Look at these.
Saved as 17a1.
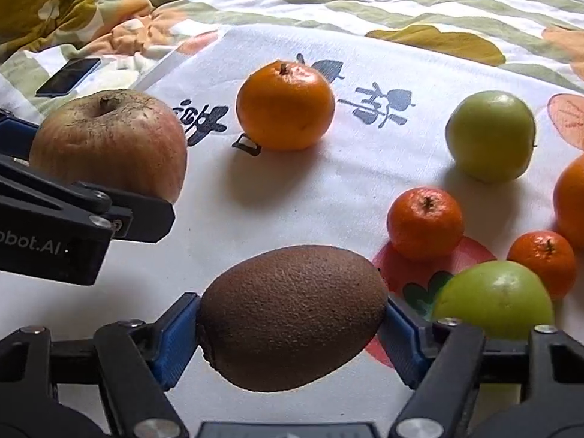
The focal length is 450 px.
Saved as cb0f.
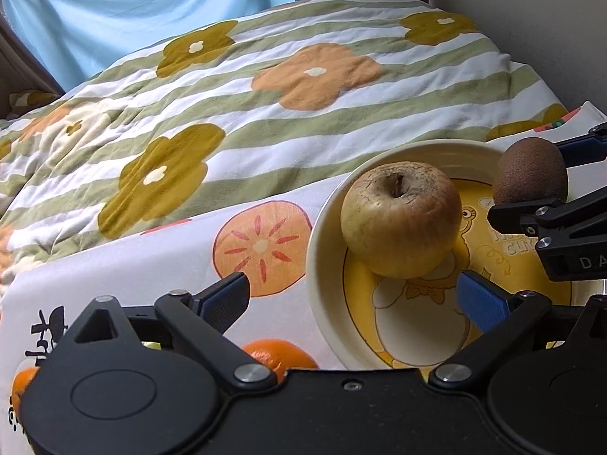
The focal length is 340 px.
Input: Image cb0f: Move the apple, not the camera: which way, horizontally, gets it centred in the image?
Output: Left
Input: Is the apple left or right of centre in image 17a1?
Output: Left
